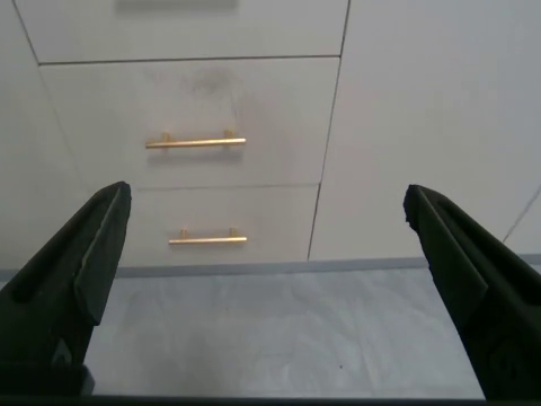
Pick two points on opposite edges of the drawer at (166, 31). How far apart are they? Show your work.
Actual size ≈ 38.2 cm
Endpoints: (27, 31), (343, 31)
Size in pixels = 343 - 27 = 316 px
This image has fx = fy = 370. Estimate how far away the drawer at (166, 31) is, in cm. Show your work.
Depth = focal length · actual size / size in pixels = 370 · 38.2 / 316 = 44.7 cm
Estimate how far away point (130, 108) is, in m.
0.52
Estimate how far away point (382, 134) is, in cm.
55.5
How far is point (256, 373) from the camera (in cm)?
71.1
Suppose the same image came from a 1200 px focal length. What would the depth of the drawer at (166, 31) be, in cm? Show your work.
Depth = focal length · actual size / size in pixels = 1200 · 38.2 / 316 = 145.1 cm
